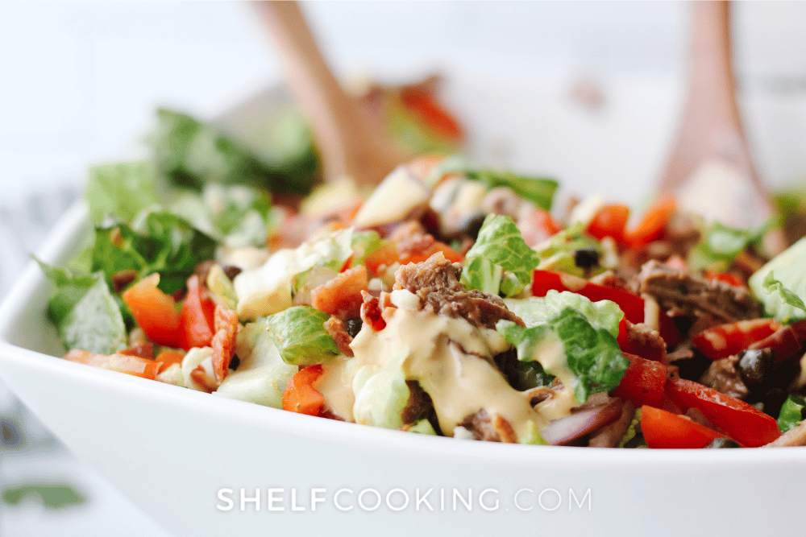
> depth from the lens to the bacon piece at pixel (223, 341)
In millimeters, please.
298 mm or so.
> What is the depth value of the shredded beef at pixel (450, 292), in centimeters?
Maybe 27.5 cm.
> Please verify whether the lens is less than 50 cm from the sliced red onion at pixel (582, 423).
yes
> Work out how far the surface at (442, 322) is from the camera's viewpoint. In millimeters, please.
That's 265 mm.
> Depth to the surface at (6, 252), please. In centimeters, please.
It's about 43.2 cm away.
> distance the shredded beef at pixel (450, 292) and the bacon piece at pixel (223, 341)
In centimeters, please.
Straight line: 7.5 cm.
